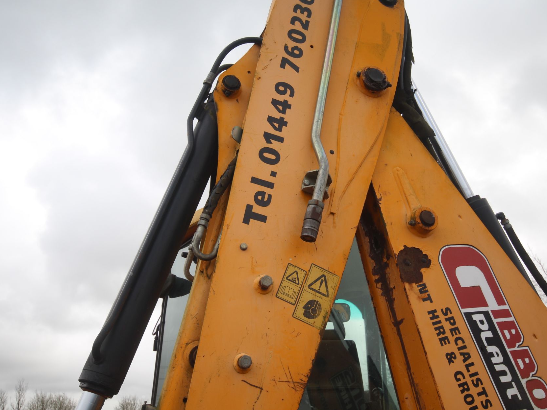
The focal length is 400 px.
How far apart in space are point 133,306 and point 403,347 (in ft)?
3.15

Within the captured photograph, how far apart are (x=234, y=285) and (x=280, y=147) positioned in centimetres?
54

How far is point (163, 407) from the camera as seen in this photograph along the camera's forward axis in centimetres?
122

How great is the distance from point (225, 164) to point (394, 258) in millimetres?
736

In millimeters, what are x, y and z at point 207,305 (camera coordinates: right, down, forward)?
(-196, 300, 1192)

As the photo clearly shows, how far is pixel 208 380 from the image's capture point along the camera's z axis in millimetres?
1111

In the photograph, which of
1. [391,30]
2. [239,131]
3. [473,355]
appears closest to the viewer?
[473,355]

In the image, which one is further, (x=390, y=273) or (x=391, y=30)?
(x=391, y=30)

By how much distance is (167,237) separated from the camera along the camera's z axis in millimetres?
1541

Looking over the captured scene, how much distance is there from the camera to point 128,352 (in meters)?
1.37

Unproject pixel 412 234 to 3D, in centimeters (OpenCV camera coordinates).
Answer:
(52, 11, 148)

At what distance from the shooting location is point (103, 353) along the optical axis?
4.32ft

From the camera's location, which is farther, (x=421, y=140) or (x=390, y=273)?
(x=421, y=140)

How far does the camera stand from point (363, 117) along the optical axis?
64.0 inches

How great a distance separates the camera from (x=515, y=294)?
4.89 ft

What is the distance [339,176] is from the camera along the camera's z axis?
1.48 metres

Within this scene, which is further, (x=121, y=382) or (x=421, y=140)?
(x=421, y=140)

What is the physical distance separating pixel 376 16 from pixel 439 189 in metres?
0.88

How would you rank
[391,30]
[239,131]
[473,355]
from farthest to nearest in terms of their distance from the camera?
[391,30] → [239,131] → [473,355]

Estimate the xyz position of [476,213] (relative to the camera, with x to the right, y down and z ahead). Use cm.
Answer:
(95, 4, 185)

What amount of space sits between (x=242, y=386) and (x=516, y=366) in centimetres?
94

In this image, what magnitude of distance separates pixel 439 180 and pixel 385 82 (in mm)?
469

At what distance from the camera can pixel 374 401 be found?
1.67 meters
